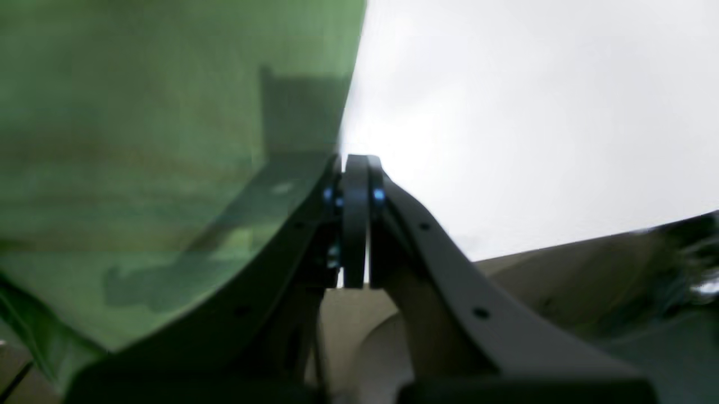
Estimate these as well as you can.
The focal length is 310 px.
Input: Depth difference? the spot at pixel [549, 130] vs. the spot at pixel [33, 59].
Output: Roughly 57 mm farther from the camera.
Input: Depth difference? the shirt at [169, 141] vs. the spot at pixel [460, 280].
Output: Roughly 48 mm farther from the camera.
Input: Estimate the distance from the camera to the spot at pixel [82, 102].
Output: Looks like 101 mm.
Input: The spot at pixel [276, 170] — depth?
Output: Looks like 129 mm.
Input: Is the spot at pixel [403, 102] at less than 300 mm from the camera?
Output: yes
Input: How far from the camera would you say the spot at pixel [30, 164] is?
Output: The spot at pixel [30, 164] sits about 107 mm away.
Input: Any idea how far the spot at pixel [276, 170] is from the shirt at [169, 141]?
Output: Looks like 40 mm.
